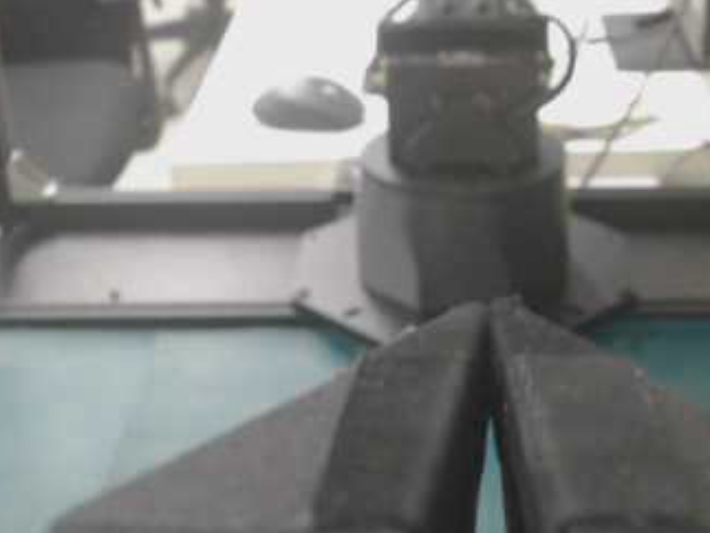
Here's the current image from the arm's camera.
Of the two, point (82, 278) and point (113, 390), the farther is point (82, 278).
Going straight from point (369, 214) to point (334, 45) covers 77.5 centimeters.
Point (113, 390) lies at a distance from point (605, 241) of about 31.9 centimeters.
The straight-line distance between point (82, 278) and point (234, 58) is 66.4 centimeters.
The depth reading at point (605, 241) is 89.9 centimeters.
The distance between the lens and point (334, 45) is 157.4 centimeters.
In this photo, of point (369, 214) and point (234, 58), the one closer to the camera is point (369, 214).
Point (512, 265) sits 79.8 centimeters from the camera.
